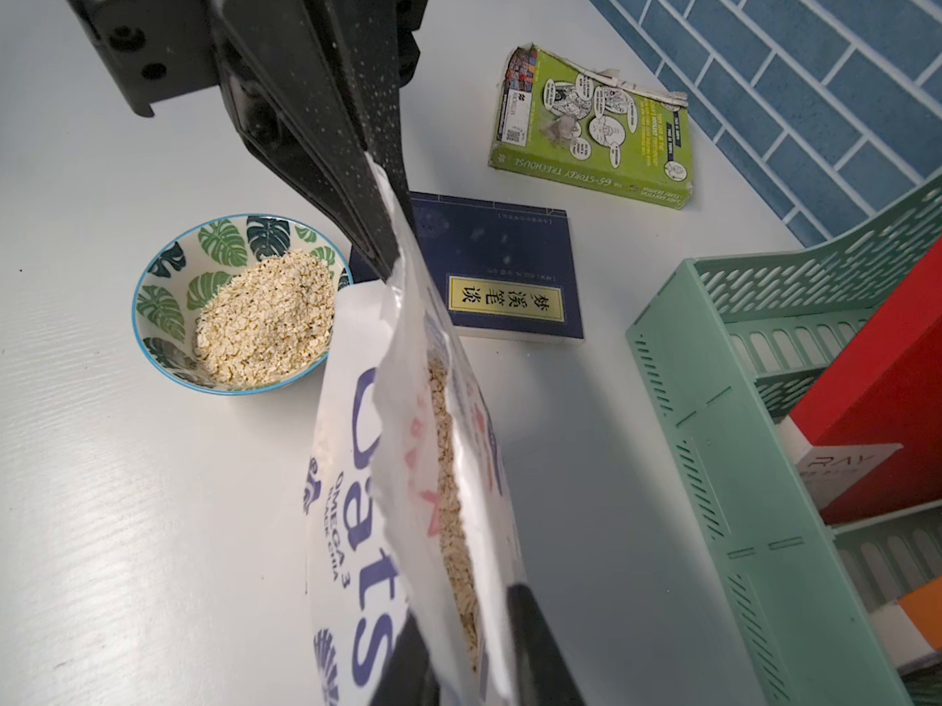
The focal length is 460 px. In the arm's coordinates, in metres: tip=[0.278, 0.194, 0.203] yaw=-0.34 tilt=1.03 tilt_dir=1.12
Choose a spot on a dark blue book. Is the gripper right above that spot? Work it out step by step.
Dark blue book: at (499, 255)
Spot straight below the gripper: (465, 604)
Error right in the picture ≈ 0.063 m
Error up in the picture ≈ 0.261 m
Picture right, in the arm's axes = (cos(yaw), sin(yaw)) = (cos(-0.34), sin(-0.34)) = (0.943, -0.333)
Picture up, in the arm's axes = (-sin(yaw), cos(yaw)) = (0.333, 0.943)
Move = error right · picture right + error up · picture up = 0.063 · (0.943, -0.333) + 0.261 · (0.333, 0.943) = (0.146, 0.225) m
Goal = tip + move = (0.278, 0.194) + (0.146, 0.225) = (0.424, 0.419) m
Distance to move = √(0.146² + 0.225²) = 0.268 m
Lined up (within 0.02 m)? 0.268 ≥ 0.02, so no
